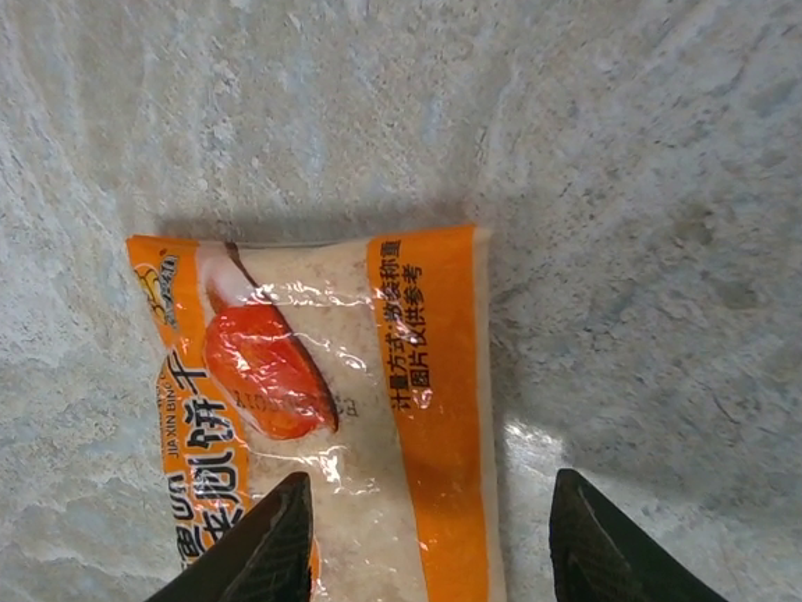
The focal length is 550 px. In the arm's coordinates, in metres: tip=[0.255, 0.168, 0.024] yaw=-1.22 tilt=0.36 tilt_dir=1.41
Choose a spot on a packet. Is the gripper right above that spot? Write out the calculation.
Packet: pixel (330, 363)
Going straight down, the gripper lands at: (441, 483)
Gap right in the image ≈ -0.021 m
Gap up in the image ≈ 0.022 m
Image right, in the arm's axes = (cos(yaw), sin(yaw)) = (cos(-1.22), sin(-1.22)) = (0.344, -0.939)
Image up, in the arm's axes = (-sin(yaw), cos(yaw)) = (0.939, 0.344)
Move = gap right * image right + gap up * image up = -0.021 * (0.344, -0.939) + 0.022 * (0.939, 0.344) = (0.013, 0.027) m
Target = tip + move = (0.255, 0.168) + (0.013, 0.027) = (0.268, 0.195) m
Distance to move = sqrt(0.013^2 + 0.027^2) = 0.030 m
Lined up (within 0.02 m)? 0.030 >= 0.02, so no
